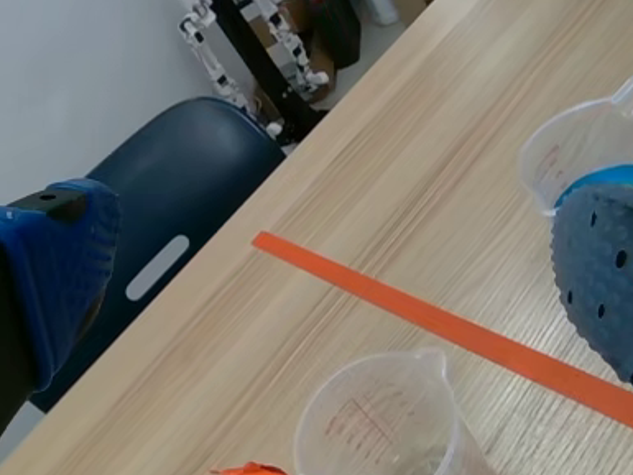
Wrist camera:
Quick one: depth of the spot at column 180, row 87 (mm)?
=> 1899 mm
Report the depth difference of the spot at column 300, row 175 with respect to the spot at column 349, row 470. [mm]
=> 306 mm
Is the spot at column 291, row 240 less than 500 mm out from the lens?
=> No
